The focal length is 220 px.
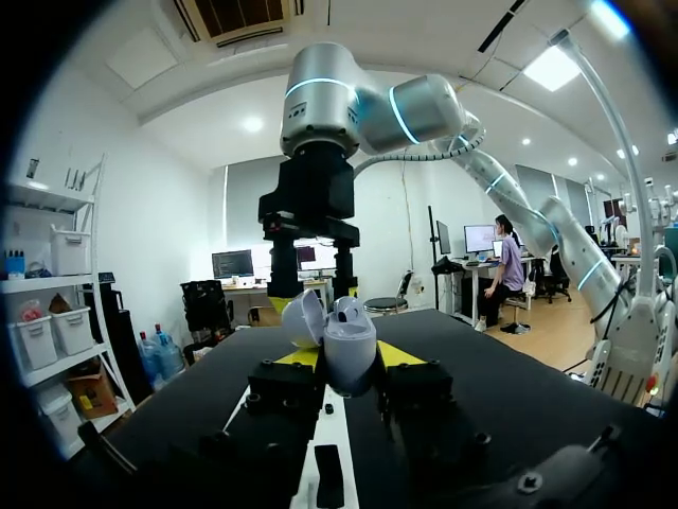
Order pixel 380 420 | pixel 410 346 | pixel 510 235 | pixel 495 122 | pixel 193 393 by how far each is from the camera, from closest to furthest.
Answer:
pixel 380 420
pixel 193 393
pixel 410 346
pixel 510 235
pixel 495 122

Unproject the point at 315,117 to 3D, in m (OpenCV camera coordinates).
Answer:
(-0.035, -0.144, 0.193)

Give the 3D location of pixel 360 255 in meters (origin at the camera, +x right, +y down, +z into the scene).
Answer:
(0.149, -0.050, 2.979)

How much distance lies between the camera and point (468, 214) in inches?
117.91

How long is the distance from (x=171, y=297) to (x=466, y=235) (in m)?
3.585

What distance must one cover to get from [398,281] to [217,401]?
289.7cm

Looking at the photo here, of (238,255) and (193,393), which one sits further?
(238,255)

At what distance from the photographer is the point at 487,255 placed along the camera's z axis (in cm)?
250.3

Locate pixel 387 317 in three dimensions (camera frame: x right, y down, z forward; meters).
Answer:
(0.123, 0.192, 0.704)

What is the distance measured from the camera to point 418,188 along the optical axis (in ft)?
10.083

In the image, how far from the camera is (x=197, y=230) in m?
2.545

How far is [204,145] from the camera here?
82.24 inches

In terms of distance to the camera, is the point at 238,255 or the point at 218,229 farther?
the point at 218,229

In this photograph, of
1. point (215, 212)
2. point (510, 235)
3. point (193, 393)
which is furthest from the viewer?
point (215, 212)

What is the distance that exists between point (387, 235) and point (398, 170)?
1.013 meters

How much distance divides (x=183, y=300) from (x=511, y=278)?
10.320 ft

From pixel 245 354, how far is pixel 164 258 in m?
2.280

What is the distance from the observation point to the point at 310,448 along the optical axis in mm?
175

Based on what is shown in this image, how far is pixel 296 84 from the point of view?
204 mm

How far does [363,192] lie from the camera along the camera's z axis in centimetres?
299.8

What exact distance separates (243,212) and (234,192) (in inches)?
14.25

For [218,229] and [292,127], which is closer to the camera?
[292,127]

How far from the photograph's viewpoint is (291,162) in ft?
0.717
